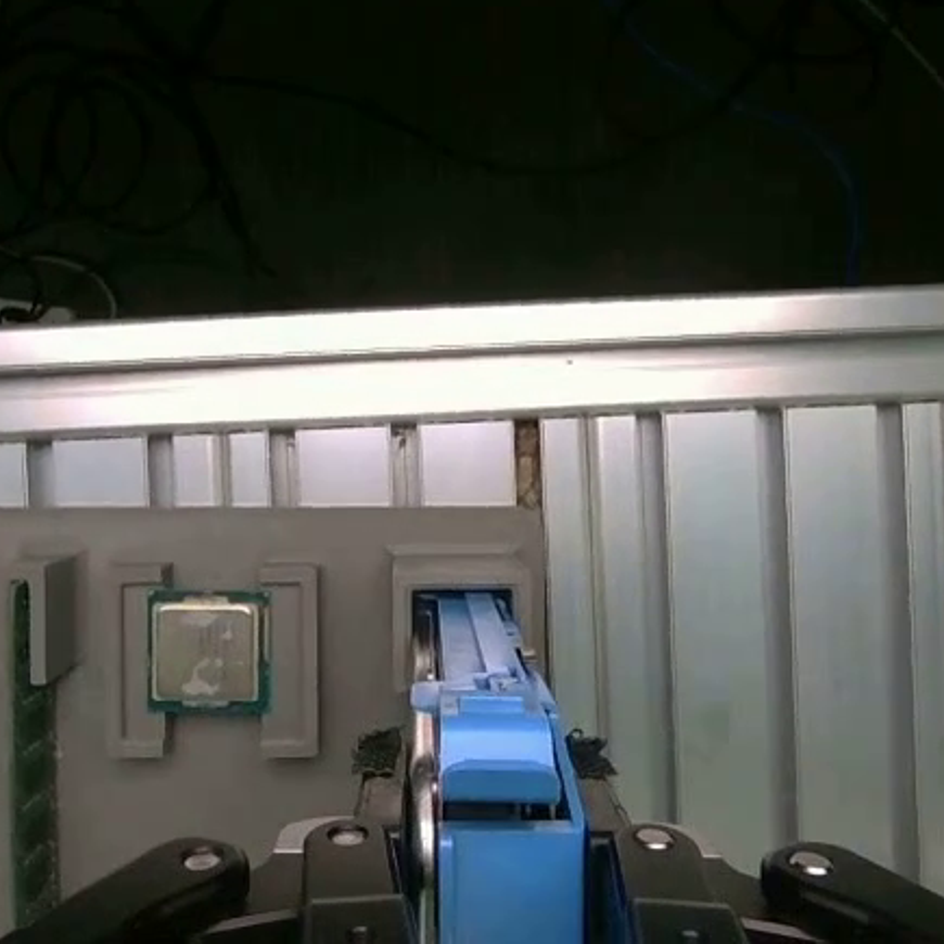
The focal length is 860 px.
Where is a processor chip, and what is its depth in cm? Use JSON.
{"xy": [207, 649], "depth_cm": 25.8}
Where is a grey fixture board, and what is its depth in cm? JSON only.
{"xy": [144, 780], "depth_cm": 26.8}
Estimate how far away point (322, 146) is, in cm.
109.1
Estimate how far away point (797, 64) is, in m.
1.08
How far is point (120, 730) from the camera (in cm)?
26.1
